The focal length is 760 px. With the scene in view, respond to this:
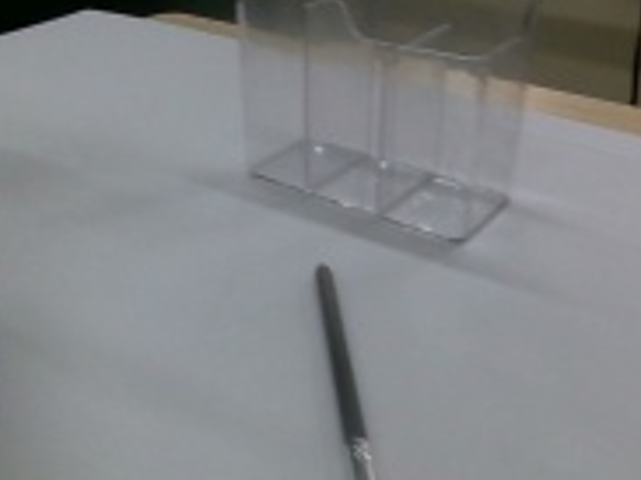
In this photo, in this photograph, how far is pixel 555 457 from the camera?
0.236m

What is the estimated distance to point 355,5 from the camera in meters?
0.362

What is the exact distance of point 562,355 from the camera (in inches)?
10.92

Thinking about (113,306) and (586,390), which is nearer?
(586,390)

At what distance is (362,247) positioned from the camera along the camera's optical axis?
13.40 inches

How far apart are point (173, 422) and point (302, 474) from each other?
47 mm

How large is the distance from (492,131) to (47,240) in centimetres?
20.4

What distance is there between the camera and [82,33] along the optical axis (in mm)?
638

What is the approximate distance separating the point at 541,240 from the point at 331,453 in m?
0.160

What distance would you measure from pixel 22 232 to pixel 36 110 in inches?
6.43

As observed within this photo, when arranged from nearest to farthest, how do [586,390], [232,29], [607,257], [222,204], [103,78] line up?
[586,390] → [607,257] → [222,204] → [103,78] → [232,29]

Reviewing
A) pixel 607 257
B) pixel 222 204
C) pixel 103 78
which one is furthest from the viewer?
pixel 103 78

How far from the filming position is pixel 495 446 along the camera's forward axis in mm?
240

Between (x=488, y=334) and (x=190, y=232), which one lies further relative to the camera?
(x=190, y=232)

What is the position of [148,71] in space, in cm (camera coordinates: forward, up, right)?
(54.7, 12.3, -12.6)

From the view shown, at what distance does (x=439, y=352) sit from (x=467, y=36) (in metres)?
0.154

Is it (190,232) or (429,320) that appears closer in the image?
(429,320)

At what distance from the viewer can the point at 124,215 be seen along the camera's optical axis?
364mm

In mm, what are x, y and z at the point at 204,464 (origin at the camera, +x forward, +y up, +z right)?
(232, -69, -36)

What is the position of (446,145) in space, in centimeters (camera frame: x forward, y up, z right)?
(32.3, 4.0, 5.2)

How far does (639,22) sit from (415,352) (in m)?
1.350

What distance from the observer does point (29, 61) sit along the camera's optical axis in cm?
57.1

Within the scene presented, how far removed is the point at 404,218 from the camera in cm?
35.2
